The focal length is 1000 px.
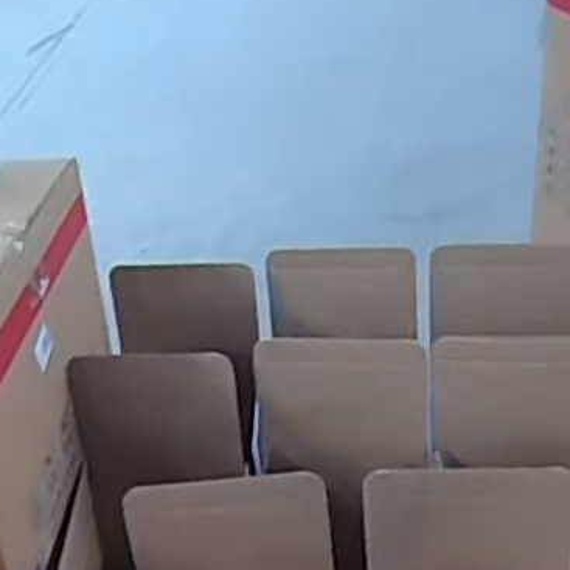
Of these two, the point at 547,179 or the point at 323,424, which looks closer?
the point at 323,424

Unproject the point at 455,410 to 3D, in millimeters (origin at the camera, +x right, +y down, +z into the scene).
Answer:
(135, 100, 824)

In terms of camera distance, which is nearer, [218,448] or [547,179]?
[218,448]

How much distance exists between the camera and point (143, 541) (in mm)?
678

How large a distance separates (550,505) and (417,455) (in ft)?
0.600

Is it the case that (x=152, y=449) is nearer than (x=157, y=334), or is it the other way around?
(x=152, y=449)

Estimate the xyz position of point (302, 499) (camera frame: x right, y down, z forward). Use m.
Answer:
(0.011, 0.142, 0.673)

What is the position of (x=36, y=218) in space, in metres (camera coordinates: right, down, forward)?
(-0.193, -0.052, 0.766)

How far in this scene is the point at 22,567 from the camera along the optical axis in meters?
0.709

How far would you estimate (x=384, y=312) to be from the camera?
94.1cm

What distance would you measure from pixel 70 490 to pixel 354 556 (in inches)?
9.78

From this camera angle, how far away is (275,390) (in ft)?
2.686

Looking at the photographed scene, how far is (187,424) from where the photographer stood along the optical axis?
812 mm

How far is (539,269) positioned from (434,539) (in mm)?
339

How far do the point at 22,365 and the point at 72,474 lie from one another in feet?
0.362

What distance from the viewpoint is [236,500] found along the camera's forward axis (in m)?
0.670

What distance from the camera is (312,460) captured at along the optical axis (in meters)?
0.850

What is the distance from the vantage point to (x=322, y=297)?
3.063ft

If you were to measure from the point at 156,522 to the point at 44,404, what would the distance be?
0.166 meters

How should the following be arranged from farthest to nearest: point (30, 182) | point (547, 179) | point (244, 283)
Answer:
point (547, 179), point (244, 283), point (30, 182)

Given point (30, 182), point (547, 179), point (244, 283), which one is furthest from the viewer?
point (547, 179)

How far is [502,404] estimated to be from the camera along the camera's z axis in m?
0.821

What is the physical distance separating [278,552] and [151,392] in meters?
0.178
